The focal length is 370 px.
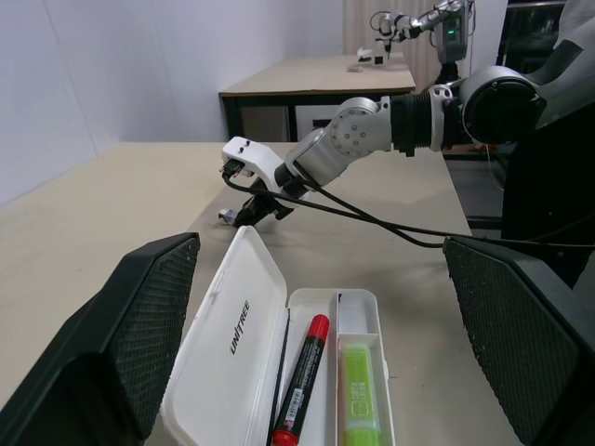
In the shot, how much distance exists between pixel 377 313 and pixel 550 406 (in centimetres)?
27.5

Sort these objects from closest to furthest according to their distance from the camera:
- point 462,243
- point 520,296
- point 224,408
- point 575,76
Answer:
point 520,296
point 462,243
point 224,408
point 575,76

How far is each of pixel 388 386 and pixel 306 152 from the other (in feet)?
0.841

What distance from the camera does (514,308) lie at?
71 mm

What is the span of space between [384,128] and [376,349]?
219 millimetres

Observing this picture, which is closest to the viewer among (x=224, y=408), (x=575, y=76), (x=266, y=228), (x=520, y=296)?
(x=520, y=296)

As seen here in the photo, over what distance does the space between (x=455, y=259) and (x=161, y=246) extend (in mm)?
75

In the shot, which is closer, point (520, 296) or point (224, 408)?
point (520, 296)

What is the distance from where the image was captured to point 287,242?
1.515ft

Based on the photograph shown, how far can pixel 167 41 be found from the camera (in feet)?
3.214

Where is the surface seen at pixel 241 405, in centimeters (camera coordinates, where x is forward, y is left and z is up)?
(24.0, 3.6, -11.9)

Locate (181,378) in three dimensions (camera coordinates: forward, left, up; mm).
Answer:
(193, 61, -82)

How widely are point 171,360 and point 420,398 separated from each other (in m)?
0.245

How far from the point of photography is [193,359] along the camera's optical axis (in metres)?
0.209

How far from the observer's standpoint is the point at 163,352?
0.076 m

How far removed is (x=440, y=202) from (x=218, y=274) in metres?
0.379

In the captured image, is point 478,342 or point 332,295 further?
point 332,295

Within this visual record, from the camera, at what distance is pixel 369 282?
15.21 inches

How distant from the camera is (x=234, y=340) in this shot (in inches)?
10.20

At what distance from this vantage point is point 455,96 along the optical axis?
1.193 ft

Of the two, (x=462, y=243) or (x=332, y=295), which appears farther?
(x=332, y=295)

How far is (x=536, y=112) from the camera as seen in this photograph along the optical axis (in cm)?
32.4

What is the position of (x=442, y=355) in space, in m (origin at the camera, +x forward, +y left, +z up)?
(0.301, -0.122, -0.108)
